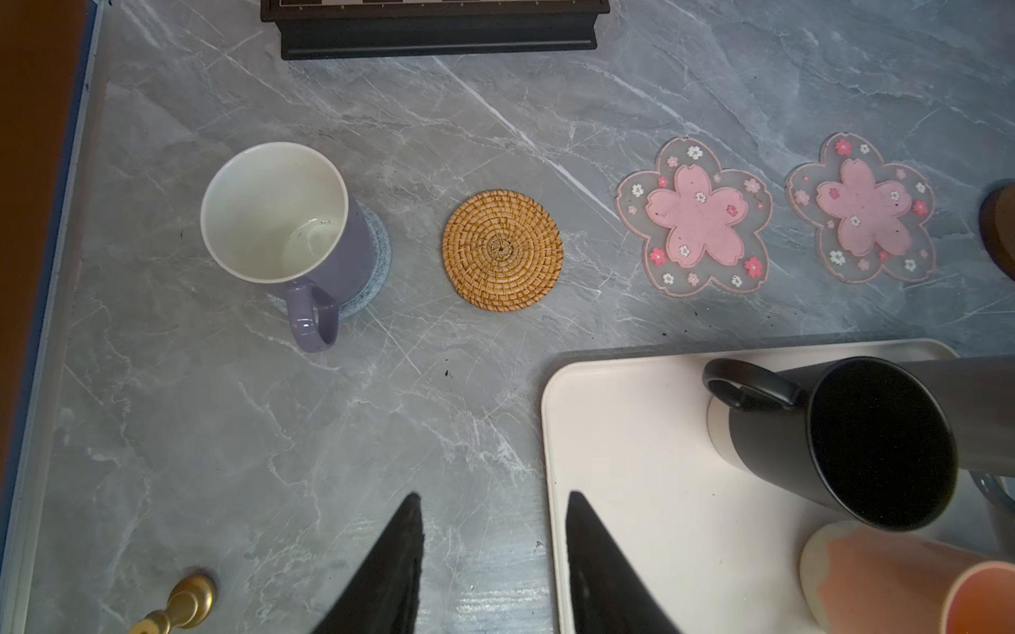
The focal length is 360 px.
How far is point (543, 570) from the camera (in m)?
0.27
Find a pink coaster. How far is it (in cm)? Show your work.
Position in the image: (865, 199)
Endpoints: (858, 136), (862, 281)
Apparent size = sqrt((862 - 858)^2 + (281 - 136)^2) = 145 px
True size: about 15.0 cm
Depth = focal length * true size / apparent size = 360 * 15.0 / 145 = 37.2 cm
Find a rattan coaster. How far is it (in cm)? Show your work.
Position in the image: (502, 247)
Endpoints: (502, 190), (502, 311)
Apparent size = 311 - 190 = 121 px
True size: about 10.6 cm
Depth = focal length * true size / apparent size = 360 * 10.6 / 121 = 31.5 cm
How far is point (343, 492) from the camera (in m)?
0.27
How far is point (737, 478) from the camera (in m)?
0.29
